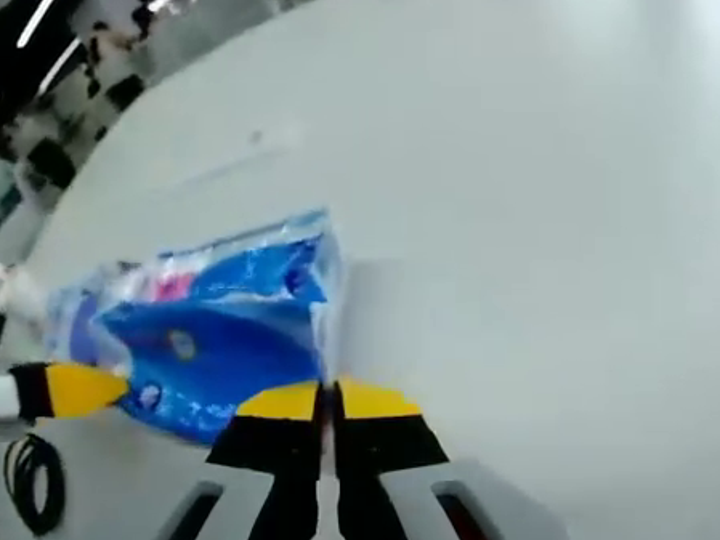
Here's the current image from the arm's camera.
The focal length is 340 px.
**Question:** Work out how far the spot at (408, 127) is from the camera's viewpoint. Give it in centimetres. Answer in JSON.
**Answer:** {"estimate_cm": 22.2}

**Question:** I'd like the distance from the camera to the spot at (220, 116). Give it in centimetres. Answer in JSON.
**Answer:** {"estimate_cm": 36.9}

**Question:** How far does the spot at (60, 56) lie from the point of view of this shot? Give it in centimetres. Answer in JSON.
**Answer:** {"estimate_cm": 223.0}

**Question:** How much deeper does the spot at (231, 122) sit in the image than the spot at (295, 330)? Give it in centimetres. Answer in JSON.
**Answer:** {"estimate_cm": 21.5}

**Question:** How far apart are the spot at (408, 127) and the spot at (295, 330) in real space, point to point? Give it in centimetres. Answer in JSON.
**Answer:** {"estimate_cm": 16.5}

